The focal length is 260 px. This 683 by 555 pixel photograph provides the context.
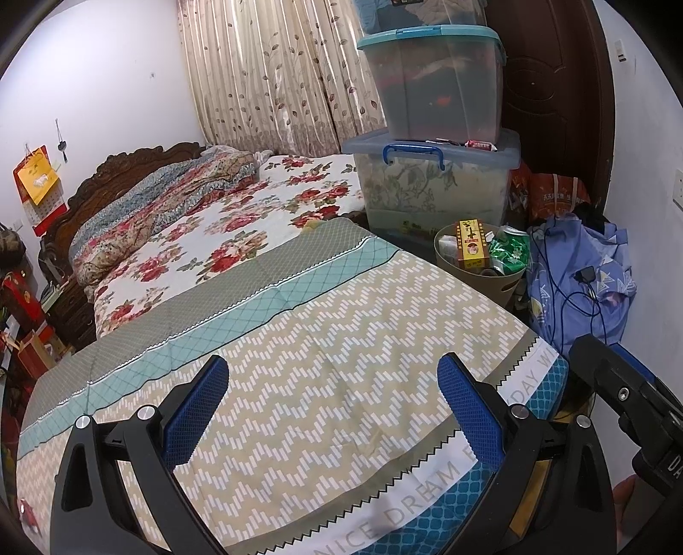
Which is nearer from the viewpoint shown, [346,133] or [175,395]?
[175,395]

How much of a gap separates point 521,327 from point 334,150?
4.755 ft

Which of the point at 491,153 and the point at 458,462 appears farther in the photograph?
the point at 491,153

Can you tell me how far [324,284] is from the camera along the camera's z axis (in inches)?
18.00

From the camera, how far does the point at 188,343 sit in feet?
1.282

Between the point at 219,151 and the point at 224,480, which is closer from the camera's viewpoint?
the point at 224,480

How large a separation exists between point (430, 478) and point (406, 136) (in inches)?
28.11

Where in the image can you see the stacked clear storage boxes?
(436,128)

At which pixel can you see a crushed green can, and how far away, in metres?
[510,252], 0.432 metres

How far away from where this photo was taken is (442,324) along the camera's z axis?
33.9cm

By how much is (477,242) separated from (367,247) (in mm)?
221

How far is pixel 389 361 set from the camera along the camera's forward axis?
306 millimetres

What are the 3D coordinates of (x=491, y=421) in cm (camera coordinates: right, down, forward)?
(5.0, 4.3, 6.5)

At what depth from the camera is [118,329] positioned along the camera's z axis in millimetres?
462

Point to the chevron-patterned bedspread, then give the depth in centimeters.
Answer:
(325,342), 35.1 centimeters

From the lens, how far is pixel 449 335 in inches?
12.66

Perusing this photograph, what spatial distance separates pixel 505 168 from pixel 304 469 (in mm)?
629

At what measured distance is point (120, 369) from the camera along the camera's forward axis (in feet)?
1.155

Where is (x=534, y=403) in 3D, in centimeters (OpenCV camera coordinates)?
(22.8, 13.3, 21.4)

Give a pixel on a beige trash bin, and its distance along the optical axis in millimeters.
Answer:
[483,278], 409 millimeters

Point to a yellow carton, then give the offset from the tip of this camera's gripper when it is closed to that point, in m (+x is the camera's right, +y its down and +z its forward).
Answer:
(470, 246), offset (0.246, -0.109, 0.298)

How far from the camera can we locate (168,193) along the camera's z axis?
145.3 centimetres
